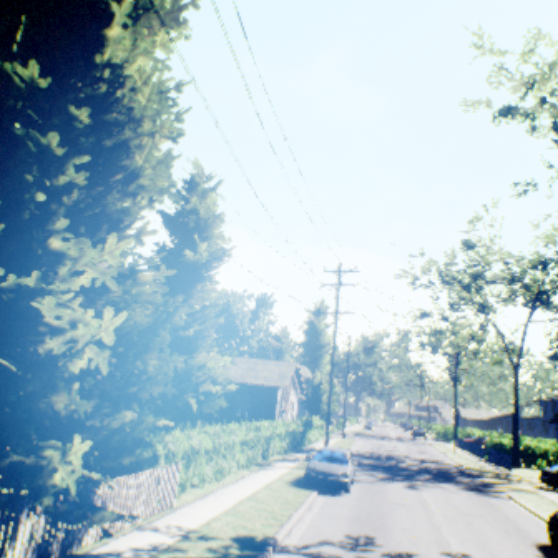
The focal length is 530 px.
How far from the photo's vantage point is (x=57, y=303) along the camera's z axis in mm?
8025

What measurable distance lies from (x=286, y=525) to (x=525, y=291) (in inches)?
1544

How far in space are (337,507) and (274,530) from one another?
5707 millimetres

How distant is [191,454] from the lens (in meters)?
17.8

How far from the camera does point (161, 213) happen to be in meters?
39.2

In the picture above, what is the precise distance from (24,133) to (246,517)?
39.6ft

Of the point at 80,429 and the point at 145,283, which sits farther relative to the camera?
the point at 145,283

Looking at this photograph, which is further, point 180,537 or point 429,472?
point 429,472

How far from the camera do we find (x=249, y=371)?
4204cm

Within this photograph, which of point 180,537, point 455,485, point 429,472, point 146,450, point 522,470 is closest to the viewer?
point 180,537

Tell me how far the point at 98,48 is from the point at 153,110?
5.79ft

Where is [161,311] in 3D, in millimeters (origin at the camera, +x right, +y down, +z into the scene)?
(-2041, 552, 9058)

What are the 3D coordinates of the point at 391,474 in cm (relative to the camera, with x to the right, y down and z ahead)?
(648, 1147, 3171)

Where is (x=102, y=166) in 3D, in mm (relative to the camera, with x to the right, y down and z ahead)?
(-3432, -2161, 10057)

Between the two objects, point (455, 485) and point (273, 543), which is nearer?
point (273, 543)

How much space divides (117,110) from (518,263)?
43.3 meters

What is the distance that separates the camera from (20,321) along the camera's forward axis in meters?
8.45

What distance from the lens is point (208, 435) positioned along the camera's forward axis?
2040cm

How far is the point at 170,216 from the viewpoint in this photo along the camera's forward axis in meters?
39.1

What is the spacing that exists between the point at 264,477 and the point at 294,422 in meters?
16.0

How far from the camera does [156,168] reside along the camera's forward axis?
9.55 m

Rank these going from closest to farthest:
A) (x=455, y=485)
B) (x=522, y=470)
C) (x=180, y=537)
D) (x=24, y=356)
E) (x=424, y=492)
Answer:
(x=24, y=356) → (x=180, y=537) → (x=424, y=492) → (x=455, y=485) → (x=522, y=470)

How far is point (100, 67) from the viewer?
9990mm
